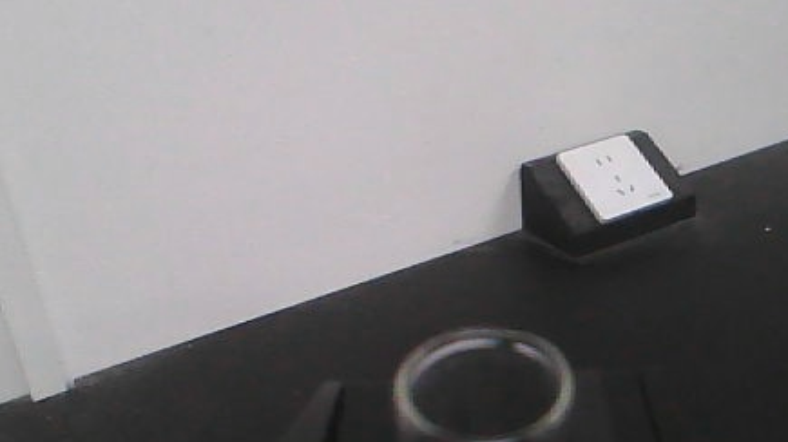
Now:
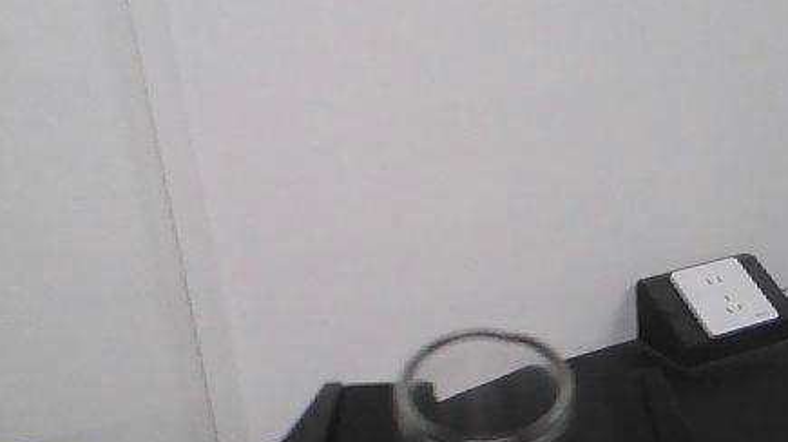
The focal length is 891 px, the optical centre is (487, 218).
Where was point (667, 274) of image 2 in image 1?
[553, 156]
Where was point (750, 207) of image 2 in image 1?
[641, 79]
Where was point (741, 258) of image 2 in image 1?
[632, 135]
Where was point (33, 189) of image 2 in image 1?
out of view
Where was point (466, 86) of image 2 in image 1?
out of view
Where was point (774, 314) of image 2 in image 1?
[668, 194]
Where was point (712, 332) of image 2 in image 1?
[603, 217]
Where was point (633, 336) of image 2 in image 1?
[517, 225]
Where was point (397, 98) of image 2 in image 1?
out of view
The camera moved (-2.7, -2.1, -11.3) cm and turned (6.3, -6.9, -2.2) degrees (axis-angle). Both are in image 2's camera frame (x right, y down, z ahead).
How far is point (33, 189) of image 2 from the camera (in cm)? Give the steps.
Same point in image 1: out of view, so can't triangulate
Depth by eye ~ 69.9 cm
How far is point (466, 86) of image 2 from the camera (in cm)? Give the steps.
Same point in image 1: out of view, so can't triangulate
Depth by eye ~ 82.9 cm
